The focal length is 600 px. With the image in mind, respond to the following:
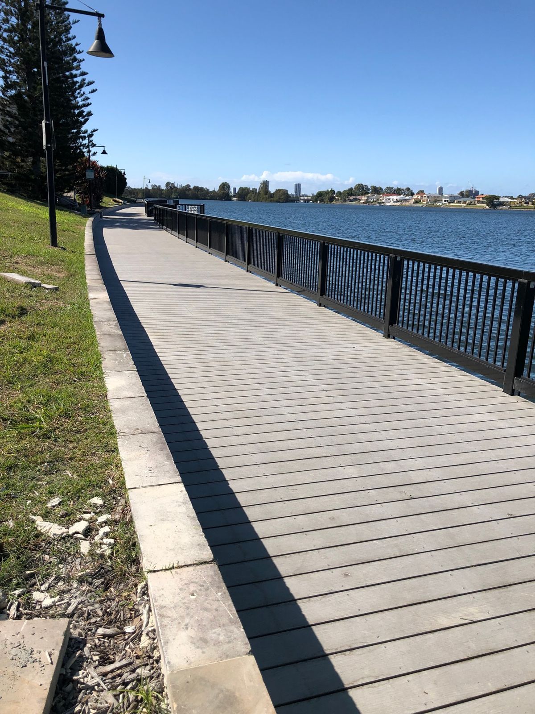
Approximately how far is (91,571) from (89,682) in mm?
606

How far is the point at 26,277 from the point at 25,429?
553 centimetres

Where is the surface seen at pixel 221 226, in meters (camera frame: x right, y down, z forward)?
(-1.18, -3.33, 15.26)

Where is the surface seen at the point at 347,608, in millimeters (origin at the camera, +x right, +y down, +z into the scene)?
(331, 1033, 2457)

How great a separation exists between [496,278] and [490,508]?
2.69 m

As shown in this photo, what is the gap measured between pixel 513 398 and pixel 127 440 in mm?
3342

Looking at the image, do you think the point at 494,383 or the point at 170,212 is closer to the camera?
the point at 494,383

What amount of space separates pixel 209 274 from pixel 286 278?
92.7 inches

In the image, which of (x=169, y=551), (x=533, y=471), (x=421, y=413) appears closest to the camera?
(x=169, y=551)

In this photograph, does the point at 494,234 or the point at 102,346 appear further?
the point at 494,234

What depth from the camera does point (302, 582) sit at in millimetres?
2615

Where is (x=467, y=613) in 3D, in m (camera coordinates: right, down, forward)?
(0.82, 1.05, 2.45)

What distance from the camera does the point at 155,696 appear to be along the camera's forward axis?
1844 mm

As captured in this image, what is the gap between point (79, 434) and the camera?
3.70 meters

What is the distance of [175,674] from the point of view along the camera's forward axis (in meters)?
1.77

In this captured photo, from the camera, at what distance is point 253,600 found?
8.21ft

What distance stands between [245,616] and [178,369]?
3523 millimetres

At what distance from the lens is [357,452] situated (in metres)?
3.93

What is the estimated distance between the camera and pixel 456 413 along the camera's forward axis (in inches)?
185

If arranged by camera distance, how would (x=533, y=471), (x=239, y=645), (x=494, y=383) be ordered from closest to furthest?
(x=239, y=645)
(x=533, y=471)
(x=494, y=383)

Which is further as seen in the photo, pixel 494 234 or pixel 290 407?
pixel 494 234

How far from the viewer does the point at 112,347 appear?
5371 mm

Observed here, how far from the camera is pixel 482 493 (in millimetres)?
3400
